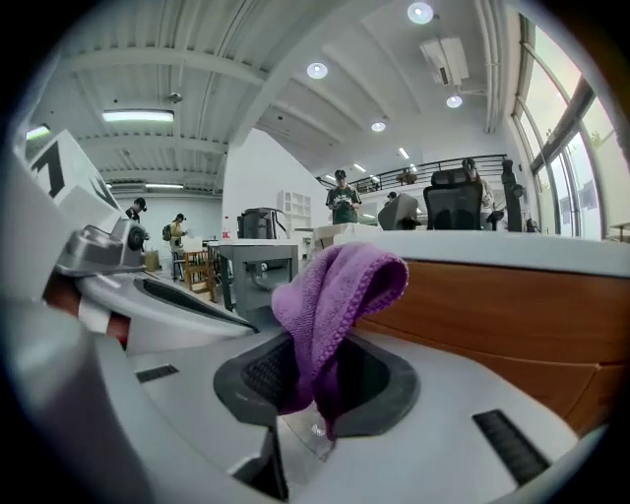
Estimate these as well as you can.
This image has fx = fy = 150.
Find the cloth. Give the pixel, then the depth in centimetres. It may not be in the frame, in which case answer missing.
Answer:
333,294, 9 cm
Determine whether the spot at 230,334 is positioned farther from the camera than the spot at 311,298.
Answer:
no
